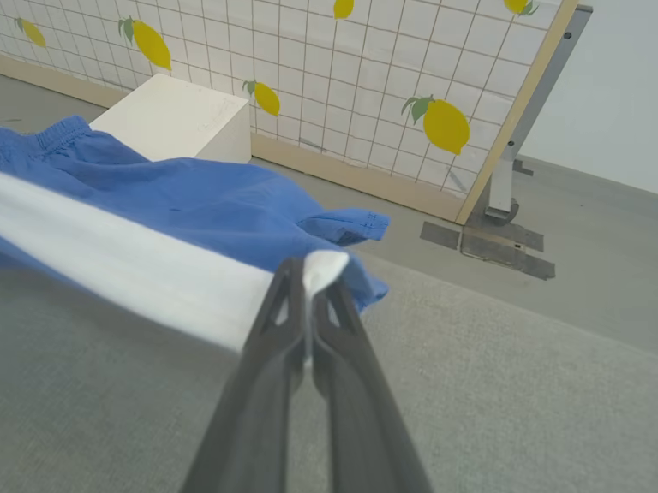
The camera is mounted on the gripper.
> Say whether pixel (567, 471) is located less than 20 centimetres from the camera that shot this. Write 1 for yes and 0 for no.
0
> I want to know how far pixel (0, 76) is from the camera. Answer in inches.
about 40.7 inches
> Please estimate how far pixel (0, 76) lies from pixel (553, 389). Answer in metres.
about 1.384 metres
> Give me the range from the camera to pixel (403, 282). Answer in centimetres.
about 32.5 centimetres
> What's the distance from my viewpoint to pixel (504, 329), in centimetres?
about 30.4 centimetres
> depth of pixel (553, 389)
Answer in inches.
about 10.8 inches
